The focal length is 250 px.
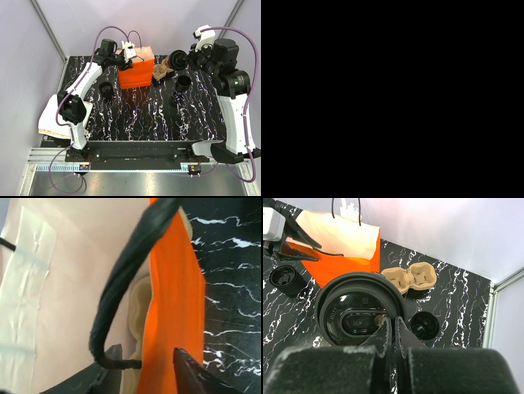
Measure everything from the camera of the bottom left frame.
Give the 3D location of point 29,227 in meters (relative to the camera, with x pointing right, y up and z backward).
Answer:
(-0.079, 0.053, -0.213)

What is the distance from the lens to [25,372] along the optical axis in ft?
0.69

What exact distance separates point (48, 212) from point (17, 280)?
0.06 meters

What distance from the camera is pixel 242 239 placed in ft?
1.28

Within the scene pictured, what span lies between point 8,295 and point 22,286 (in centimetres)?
1.5

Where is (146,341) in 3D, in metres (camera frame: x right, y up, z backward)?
(0.009, -0.024, -0.133)

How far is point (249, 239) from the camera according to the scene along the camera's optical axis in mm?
386

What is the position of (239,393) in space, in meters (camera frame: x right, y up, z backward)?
(0.035, -0.031, -0.076)

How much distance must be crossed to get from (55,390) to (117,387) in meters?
0.05

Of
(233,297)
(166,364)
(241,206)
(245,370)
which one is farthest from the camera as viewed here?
(241,206)

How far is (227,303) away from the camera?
1.224ft

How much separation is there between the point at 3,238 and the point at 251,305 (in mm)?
318

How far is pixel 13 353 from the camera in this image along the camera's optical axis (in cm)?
20.2

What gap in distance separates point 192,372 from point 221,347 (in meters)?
0.29

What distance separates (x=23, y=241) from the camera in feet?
0.69

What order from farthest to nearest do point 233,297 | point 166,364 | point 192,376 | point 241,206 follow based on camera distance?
point 241,206, point 233,297, point 166,364, point 192,376

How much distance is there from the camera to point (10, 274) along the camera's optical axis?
0.20 meters

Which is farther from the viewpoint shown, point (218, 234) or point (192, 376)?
point (218, 234)

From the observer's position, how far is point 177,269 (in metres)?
0.20

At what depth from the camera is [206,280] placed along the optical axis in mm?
396

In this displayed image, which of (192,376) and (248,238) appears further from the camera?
(248,238)

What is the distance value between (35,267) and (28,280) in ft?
0.04
